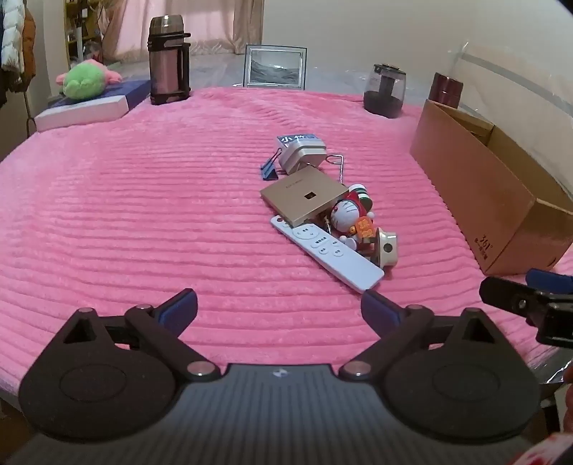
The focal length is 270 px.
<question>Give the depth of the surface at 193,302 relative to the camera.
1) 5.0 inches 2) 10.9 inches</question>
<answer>1</answer>
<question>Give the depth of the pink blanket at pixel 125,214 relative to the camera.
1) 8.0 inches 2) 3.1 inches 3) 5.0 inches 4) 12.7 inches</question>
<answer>4</answer>
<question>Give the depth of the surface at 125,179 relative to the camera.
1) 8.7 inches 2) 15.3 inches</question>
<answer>2</answer>
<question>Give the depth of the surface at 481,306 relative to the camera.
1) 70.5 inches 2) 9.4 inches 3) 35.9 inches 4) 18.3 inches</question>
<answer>2</answer>
